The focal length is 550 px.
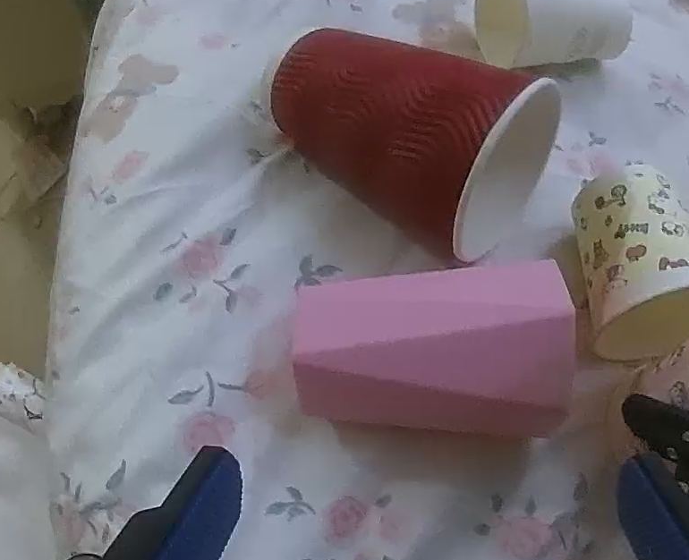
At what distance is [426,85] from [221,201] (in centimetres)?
11.0

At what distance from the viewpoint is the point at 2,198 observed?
35.28 inches

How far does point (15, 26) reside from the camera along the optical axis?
24.85 inches

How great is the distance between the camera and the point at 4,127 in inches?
37.91

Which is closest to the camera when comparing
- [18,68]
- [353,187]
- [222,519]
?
[222,519]

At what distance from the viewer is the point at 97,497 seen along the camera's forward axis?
0.592ft

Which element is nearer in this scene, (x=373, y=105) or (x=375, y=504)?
(x=375, y=504)

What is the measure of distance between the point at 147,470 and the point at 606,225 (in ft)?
0.681

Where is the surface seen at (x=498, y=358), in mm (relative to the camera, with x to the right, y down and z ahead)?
(50, 25, 172)

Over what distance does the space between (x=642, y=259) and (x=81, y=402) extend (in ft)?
0.757

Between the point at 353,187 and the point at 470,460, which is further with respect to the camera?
the point at 353,187

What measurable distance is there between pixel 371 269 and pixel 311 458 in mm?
88

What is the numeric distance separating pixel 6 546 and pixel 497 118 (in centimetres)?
63.0

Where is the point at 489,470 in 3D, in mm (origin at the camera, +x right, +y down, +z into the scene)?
(56, 76, 204)

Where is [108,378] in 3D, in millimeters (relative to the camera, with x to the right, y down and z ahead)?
(-97, 38, 208)

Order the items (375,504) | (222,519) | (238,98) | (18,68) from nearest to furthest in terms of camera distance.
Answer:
(222,519), (375,504), (238,98), (18,68)

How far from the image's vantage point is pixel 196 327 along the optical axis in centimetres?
22.3

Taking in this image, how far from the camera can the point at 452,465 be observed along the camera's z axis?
20.5cm

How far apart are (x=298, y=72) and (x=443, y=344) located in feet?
0.477

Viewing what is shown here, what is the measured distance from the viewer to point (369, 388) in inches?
7.22

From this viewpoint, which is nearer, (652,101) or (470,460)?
(470,460)

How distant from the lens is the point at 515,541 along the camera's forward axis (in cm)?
18.8

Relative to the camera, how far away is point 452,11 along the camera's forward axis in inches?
13.12
